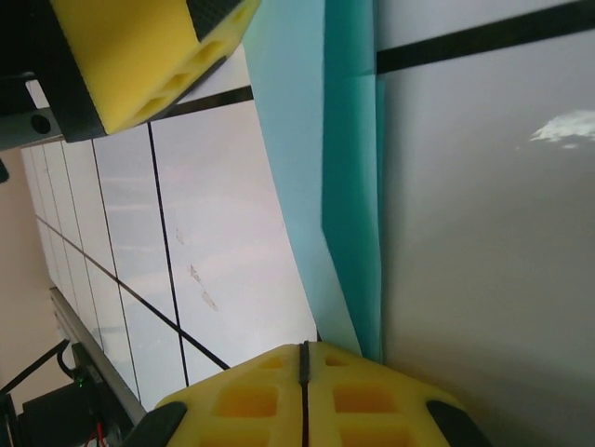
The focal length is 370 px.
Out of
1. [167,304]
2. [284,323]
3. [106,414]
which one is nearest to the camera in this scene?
[284,323]

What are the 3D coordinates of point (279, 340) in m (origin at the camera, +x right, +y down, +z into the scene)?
(-0.006, 0.035, 0.114)

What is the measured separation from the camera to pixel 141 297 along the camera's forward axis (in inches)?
8.55

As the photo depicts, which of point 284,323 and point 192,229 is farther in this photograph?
point 192,229

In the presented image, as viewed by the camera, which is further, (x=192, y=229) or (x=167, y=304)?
(x=167, y=304)

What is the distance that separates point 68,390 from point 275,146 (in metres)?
0.417

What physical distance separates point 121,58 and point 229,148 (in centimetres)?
3.7

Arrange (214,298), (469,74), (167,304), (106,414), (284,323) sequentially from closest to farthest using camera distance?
(469,74)
(284,323)
(214,298)
(167,304)
(106,414)

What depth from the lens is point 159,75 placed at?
8.7 centimetres

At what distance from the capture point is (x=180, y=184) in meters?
0.145

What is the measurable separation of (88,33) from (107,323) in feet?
0.926

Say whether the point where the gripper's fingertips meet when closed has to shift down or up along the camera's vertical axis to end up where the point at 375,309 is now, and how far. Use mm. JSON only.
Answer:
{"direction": "up", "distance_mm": 17}

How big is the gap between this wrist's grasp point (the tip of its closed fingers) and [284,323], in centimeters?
1.9

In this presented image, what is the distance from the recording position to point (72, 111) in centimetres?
9.9

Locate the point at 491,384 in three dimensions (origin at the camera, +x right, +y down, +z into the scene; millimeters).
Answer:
(35, 28, 65)

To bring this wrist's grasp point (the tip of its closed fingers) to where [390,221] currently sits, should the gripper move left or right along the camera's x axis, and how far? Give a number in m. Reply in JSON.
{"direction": "right", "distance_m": 0.017}

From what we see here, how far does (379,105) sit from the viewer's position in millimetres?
69

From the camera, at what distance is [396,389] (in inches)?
2.63

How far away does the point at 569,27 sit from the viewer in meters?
0.047

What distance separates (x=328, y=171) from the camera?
73 mm

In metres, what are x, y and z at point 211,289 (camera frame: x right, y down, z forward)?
(-0.033, 0.024, 0.142)

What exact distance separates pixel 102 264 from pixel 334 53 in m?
0.270

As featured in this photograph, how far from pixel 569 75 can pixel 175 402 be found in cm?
7.8

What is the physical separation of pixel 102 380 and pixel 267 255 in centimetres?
34.4

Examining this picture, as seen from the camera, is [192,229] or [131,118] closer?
[131,118]

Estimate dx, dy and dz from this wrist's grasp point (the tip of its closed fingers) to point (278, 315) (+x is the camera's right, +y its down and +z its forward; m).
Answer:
(-0.008, -0.008, 0.018)

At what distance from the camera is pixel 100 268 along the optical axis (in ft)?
0.943
